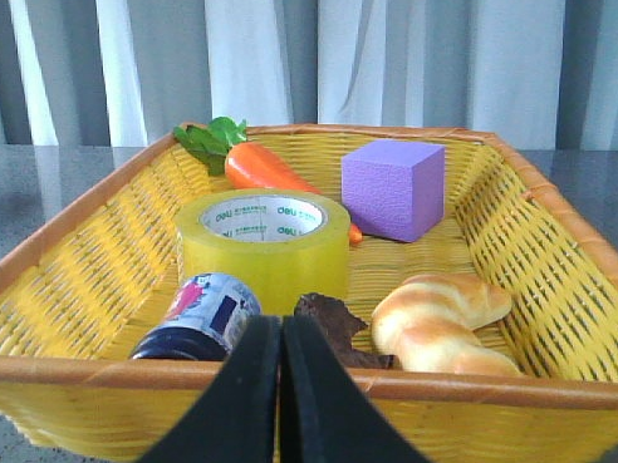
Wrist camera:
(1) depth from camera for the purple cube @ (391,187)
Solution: Approx. 45.4 cm
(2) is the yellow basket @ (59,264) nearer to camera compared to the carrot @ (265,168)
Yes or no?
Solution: Yes
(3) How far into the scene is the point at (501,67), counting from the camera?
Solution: Approx. 70.0 cm
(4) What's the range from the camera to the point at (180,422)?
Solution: Approx. 7.7 cm
